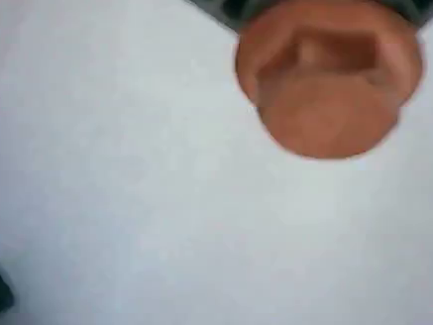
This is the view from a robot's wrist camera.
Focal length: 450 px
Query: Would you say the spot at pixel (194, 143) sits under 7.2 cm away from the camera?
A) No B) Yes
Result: A
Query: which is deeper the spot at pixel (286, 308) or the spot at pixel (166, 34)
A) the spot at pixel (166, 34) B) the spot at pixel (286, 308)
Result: B
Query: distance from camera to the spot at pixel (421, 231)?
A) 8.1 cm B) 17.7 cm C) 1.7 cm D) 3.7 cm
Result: B
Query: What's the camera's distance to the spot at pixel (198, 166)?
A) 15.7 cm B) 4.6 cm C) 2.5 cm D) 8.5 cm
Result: A
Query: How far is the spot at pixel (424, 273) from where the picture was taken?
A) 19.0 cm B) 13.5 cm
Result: A
